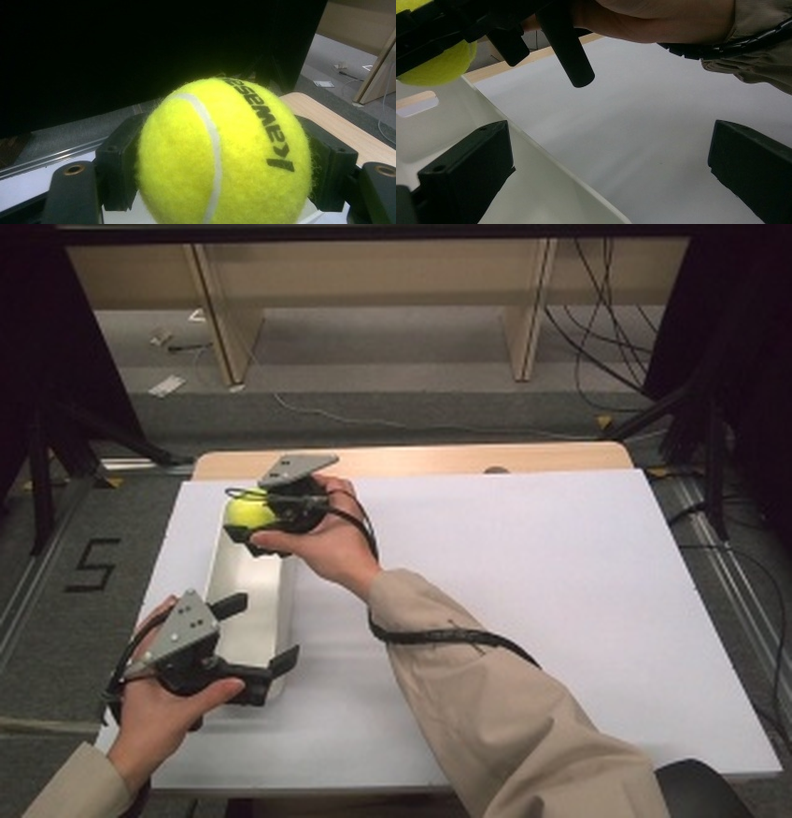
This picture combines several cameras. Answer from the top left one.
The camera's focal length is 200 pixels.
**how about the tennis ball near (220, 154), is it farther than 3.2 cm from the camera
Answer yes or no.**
Yes

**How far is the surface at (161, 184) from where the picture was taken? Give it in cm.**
6.5 cm

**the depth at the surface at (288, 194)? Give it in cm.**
6.0 cm

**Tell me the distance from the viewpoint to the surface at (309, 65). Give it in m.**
1.909 m

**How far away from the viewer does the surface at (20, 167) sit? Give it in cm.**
104.7 cm

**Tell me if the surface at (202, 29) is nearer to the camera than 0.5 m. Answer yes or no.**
No

